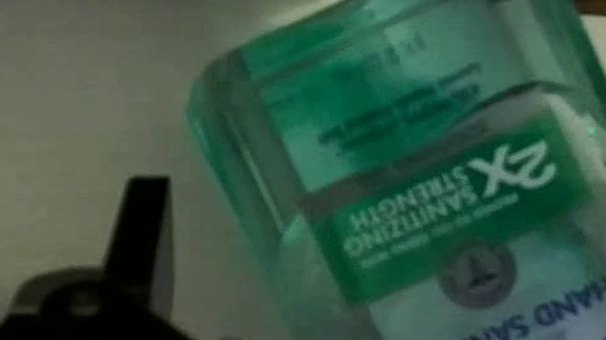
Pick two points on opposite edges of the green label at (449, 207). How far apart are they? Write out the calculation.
Actual size ≈ 1.4 cm
Edge pixels: (429, 163), (466, 243)
Size in the image = √((466 - 429)² + (243 - 163)²) = 88 px
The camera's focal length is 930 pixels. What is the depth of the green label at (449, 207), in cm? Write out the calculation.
Distance from the camera = focal length × actual size / size in the image = 930 × 1.4 / 88 = 14.8 cm
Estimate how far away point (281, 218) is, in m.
0.154
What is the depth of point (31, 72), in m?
0.212
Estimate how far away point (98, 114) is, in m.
0.210
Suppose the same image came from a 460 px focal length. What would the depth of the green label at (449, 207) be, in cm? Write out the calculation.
Distance from the camera = focal length × actual size / size in the image = 460 × 1.4 / 88 = 7.3 cm
